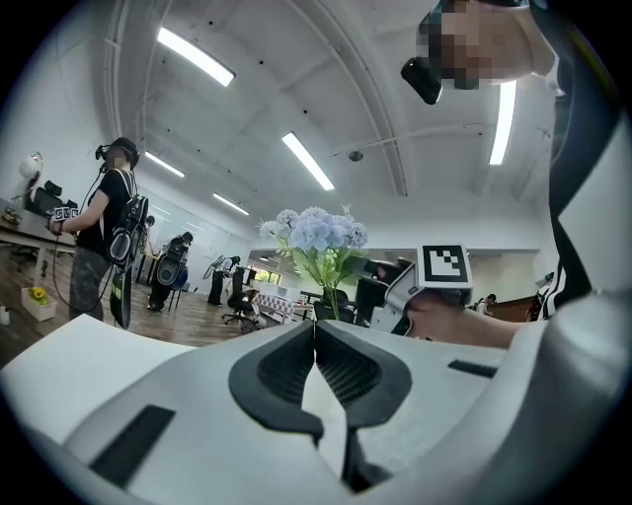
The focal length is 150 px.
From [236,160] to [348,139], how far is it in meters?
2.838

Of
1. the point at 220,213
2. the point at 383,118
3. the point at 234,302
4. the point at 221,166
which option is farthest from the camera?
the point at 220,213

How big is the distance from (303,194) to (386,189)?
7.547 ft

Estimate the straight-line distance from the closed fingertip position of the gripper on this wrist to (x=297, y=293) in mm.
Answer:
2863

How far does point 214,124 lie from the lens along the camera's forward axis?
7.372 feet

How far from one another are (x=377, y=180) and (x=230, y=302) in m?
4.029

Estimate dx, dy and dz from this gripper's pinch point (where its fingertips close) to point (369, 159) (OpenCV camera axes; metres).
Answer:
(1.062, -1.814, 2.429)

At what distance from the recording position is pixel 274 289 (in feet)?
9.511

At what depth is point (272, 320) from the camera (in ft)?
12.634

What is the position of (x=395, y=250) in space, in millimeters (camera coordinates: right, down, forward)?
(1635, 8, 2800)

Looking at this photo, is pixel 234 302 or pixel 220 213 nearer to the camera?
pixel 234 302

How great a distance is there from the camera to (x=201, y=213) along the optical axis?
424.6 cm

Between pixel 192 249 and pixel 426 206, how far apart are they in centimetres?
653.9

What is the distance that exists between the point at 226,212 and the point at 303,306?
4456mm

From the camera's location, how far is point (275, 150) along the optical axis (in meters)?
2.872

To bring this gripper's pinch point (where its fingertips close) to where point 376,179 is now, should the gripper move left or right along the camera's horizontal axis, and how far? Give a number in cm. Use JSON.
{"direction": "right", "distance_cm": 134.4}

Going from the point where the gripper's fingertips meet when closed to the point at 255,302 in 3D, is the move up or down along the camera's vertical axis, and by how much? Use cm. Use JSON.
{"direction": "down", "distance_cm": 100.6}

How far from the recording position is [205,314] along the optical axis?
2.589 m

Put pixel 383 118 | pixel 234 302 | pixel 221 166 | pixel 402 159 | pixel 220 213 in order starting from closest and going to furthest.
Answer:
pixel 383 118 < pixel 402 159 < pixel 234 302 < pixel 221 166 < pixel 220 213

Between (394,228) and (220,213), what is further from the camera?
(220,213)

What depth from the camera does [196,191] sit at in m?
3.992

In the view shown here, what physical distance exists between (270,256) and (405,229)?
4526mm

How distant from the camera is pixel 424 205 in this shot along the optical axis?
2.640 meters

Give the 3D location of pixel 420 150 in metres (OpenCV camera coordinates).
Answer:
(1.782, -1.683, 1.928)

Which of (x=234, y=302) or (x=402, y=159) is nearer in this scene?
(x=402, y=159)

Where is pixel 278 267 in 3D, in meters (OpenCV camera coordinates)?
(-1.368, 0.698, 5.584)

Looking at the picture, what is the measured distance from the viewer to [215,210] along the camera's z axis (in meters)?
4.608
